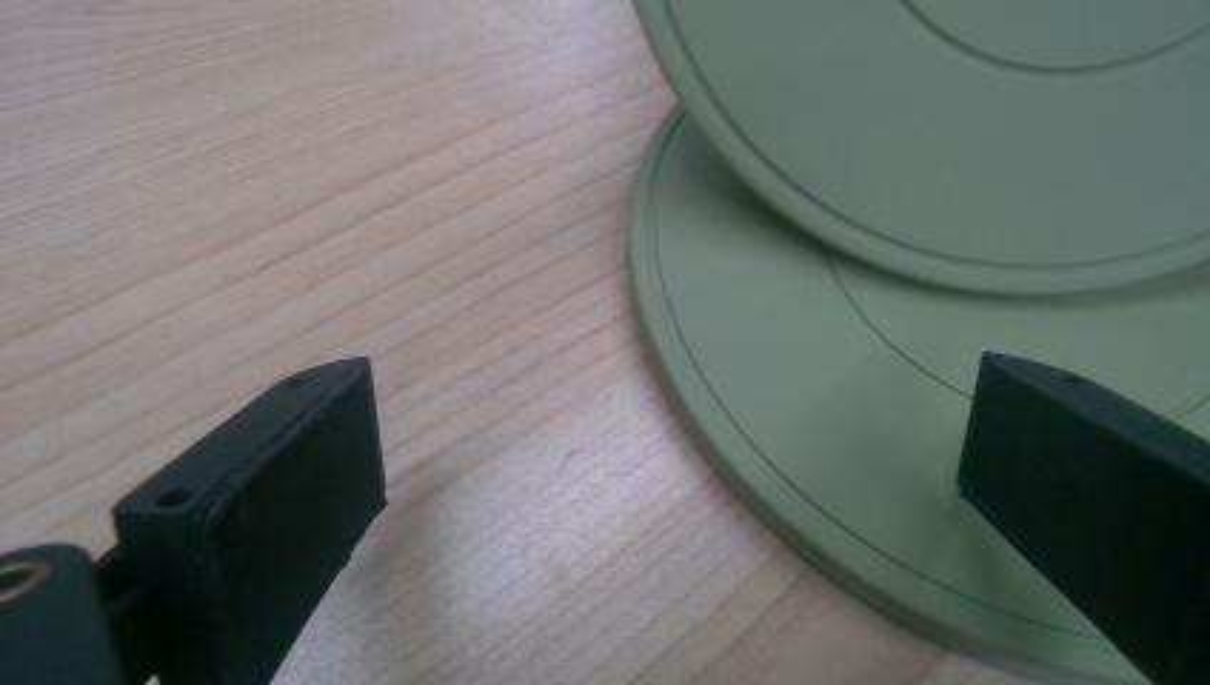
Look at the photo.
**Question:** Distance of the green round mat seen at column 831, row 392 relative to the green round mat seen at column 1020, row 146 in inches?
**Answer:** around 2.2 inches

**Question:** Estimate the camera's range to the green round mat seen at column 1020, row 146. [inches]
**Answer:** around 4.4 inches

